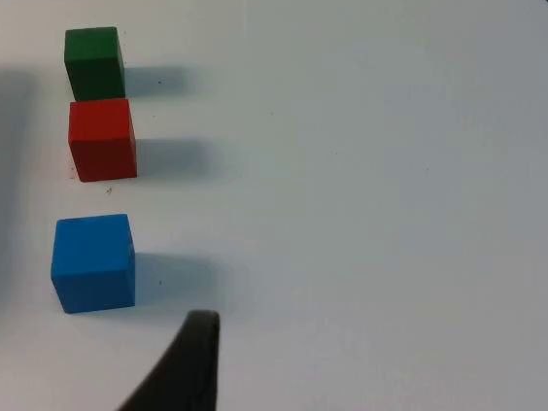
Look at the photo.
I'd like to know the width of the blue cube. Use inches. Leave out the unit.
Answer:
2.1
